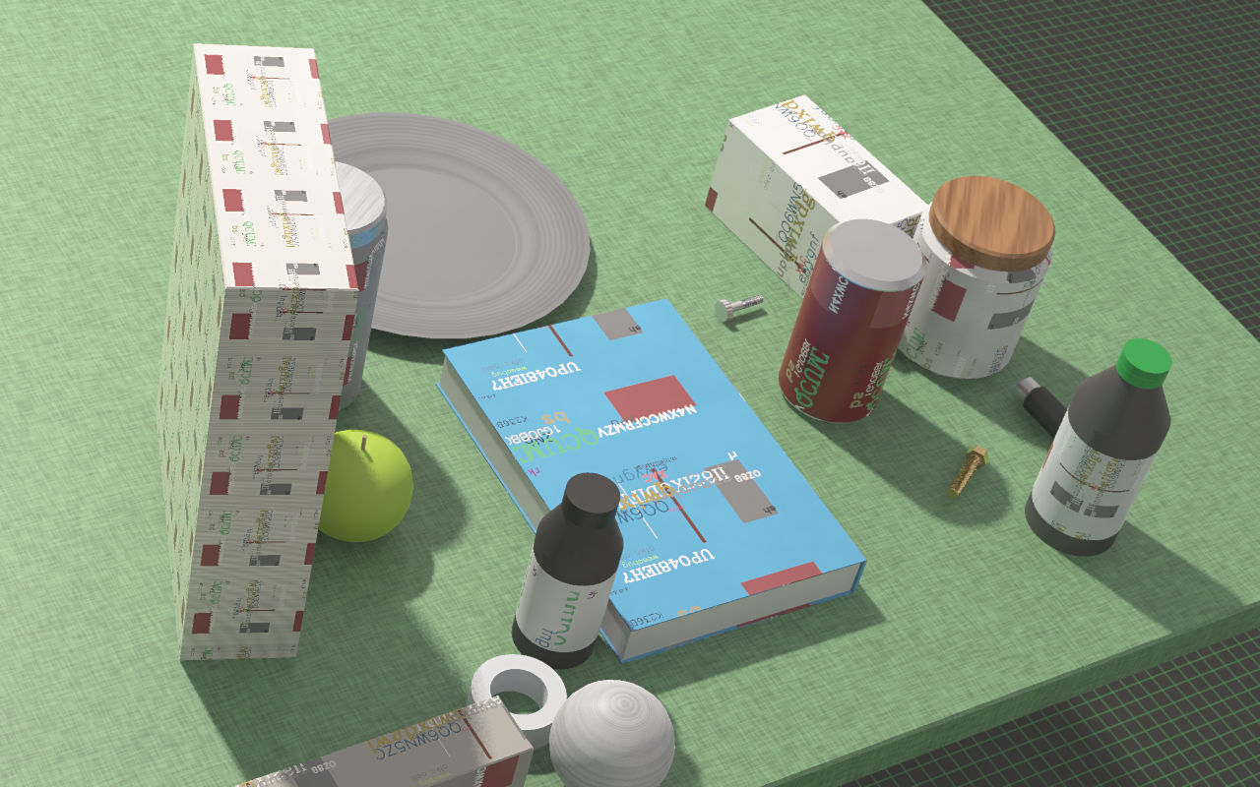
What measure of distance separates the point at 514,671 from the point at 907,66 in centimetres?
72.1

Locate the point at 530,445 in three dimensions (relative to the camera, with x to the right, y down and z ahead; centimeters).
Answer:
(-5.9, 3.1, 148.5)

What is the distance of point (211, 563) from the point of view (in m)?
1.303

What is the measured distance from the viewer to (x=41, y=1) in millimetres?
1748

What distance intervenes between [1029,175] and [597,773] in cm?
71.5

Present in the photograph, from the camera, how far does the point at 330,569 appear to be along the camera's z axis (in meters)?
1.422

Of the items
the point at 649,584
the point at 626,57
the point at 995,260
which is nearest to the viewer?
the point at 649,584

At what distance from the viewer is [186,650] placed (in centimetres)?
134.8

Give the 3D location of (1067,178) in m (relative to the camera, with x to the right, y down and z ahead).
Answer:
(0.321, -0.158, 1.843)

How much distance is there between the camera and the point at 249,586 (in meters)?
1.321

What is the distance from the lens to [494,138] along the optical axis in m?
1.717

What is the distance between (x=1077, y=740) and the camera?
8.657 feet

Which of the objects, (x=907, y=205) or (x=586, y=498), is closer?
(x=586, y=498)

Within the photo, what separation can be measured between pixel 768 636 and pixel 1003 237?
12.53 inches

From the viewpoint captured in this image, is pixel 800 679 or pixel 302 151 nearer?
pixel 302 151

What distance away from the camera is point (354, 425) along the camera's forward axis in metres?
1.509

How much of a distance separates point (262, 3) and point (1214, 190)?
1936mm
